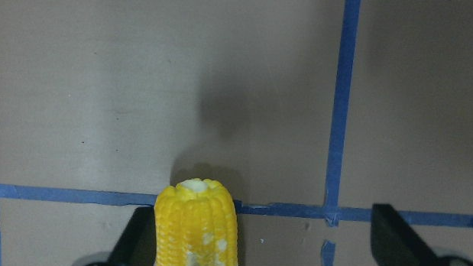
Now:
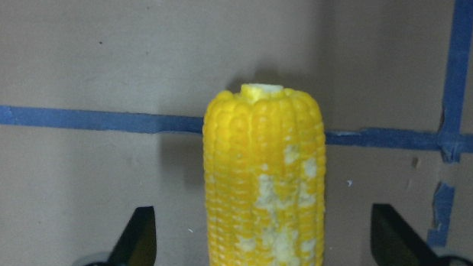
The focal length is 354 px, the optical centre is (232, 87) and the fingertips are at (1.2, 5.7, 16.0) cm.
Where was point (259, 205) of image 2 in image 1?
out of view
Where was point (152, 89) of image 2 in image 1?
[120, 175]
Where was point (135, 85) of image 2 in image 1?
[108, 172]
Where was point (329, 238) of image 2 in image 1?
out of view
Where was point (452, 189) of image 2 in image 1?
[334, 244]
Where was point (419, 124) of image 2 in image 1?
[309, 200]
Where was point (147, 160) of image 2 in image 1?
[116, 224]
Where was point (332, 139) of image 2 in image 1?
[249, 210]
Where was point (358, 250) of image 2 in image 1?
out of view
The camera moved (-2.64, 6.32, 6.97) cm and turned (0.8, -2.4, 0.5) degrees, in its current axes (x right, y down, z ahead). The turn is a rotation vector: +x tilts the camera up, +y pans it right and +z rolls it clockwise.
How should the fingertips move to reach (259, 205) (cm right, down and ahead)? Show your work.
Match in image 1: out of view, so can't triangulate
Depth ≈ 13.0 cm
Right of the camera = (x - centre x) * depth / focal length = (259 - 232) * 13.0 / 354 = 1.0 cm
Down from the camera = (y - centre y) * depth / focal length = (205 - 87) * 13.0 / 354 = 4.3 cm
From the fingertips = (right, down, depth) - fingertips = (1.0, 4.3, 13.0) - (1.2, 5.7, 16.0) = (-0.2, -1.4, -3.0) cm
Would the fingertips close on that exact spot? maybe
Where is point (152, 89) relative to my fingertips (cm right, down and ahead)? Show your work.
Match in image 1: (120, 175)
Lens distortion: small
Without the rotation = (120, 175) rotated by (-0.8, 2.4, -0.5) degrees = (137, 180)
Shift in y = 180 - 89 = 91 px
Pixels from centre = 180 - 87 = 93 px
Depth = (focal length * move down - pixels from centre * move ahead) / shift = (354 * 6.32 - 93 * 6.97) / 91 = (2237.28 - 648.21) / 91 = 1589.07 / 91 = 17.5 cm
Right of the camera = (x - centre x) * depth / focal length = (152 - 232) * 17.5 / 354 = -4.0 cm
Down from the camera = (y - centre y) * depth / focal length = (89 - 87) * 17.5 / 354 = 0.1 cm
From the fingertips = (right, down, depth) - fingertips = (-4.0, 0.1, 17.5) - (1.2, 5.7, 16.0) = (-5.2, -5.6, 1.5) cm
Would the fingertips close on that exact spot? no
